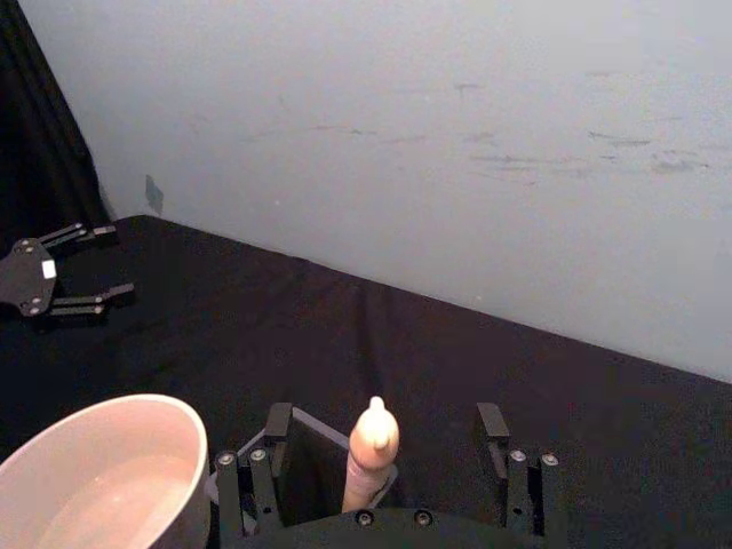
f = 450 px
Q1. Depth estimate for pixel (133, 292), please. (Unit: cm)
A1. Looks like 36.4 cm.

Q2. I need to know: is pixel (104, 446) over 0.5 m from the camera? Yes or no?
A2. No.

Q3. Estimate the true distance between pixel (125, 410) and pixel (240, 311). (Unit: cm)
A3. About 21.8 cm.

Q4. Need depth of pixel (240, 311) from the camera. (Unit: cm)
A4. Looks like 51.8 cm.

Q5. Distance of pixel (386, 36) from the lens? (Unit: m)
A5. Close to 0.397 m.

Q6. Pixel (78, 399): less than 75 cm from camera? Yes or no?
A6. Yes.

